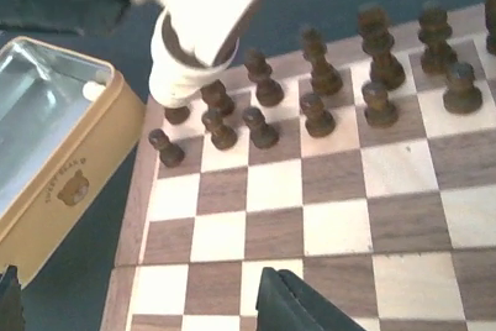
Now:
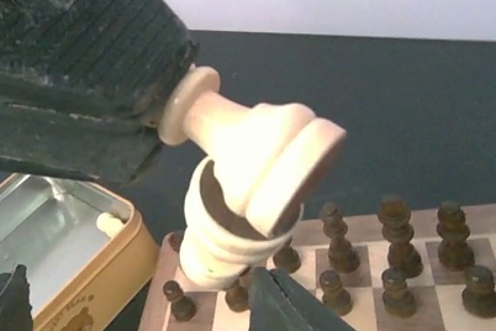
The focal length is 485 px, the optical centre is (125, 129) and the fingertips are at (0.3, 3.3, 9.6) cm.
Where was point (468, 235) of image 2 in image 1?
[450, 35]
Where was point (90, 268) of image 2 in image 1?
[78, 131]
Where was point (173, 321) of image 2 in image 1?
[163, 168]
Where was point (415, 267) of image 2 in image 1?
[397, 78]
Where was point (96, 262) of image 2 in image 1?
[82, 125]
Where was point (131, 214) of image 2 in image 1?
[112, 74]
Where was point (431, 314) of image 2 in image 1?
[412, 120]
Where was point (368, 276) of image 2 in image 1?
[350, 95]
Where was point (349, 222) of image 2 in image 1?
[331, 46]
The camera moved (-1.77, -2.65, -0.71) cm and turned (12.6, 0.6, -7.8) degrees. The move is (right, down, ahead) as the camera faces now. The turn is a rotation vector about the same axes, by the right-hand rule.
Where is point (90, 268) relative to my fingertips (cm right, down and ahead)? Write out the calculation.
In image 1: (78, 131)
Lens distortion: small
Corrected for the turn = (78, 131) rotated by (-12.6, -0.6, 7.8) degrees = (64, 232)
Disparity in y = 232 - 268 = -36 px
Pixels from centre = 232 - 129 = 103 px
Depth = (focal length * move down - pixels from centre * move ahead) / disparity = (485 * (-2.65) - 103 * (-0.71)) / (-36) = (-1285.25 - (-73.13)) / (-36) = -1212.12 / (-36) = 33.7 cm
Right of the camera = (x - centre x) * depth / focal length = (90 - 125) * 33.7 / 485 = -2.4 cm
Down from the camera = (y - centre y) * depth / focal length = (268 - 129) * 33.7 / 485 = 9.7 cm
From the fingertips = (right, down, depth) - fingertips = (-2.4, 9.7, 33.7) - (0.3, 3.3, 9.6) = (-2.7, 6.4, 24.1) cm
Between the fingers? no
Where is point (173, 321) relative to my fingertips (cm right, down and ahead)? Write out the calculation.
In image 1: (163, 168)
Lens distortion: small
Corrected for the turn = (163, 168) rotated by (-12.6, -0.6, 7.8) degrees = (146, 283)
Disparity in y = 283 - 321 = -38 px
Pixels from centre = 283 - 129 = 154 px
Depth = (focal length * move down - pixels from centre * move ahead) / disparity = (485 * (-2.65) - 154 * (-0.71)) / (-38) = (-1285.25 - (-109.34)) / (-38) = -1175.91 / (-38) = 30.9 cm
Right of the camera = (x - centre x) * depth / focal length = (173 - 125) * 30.9 / 485 = 3.1 cm
Down from the camera = (y - centre y) * depth / focal length = (321 - 129) * 30.9 / 485 = 12.2 cm
From the fingertips = (right, down, depth) - fingertips = (3.1, 12.2, 30.9) - (0.3, 3.3, 9.6) = (2.8, 8.9, 21.3) cm
Between the fingers? no
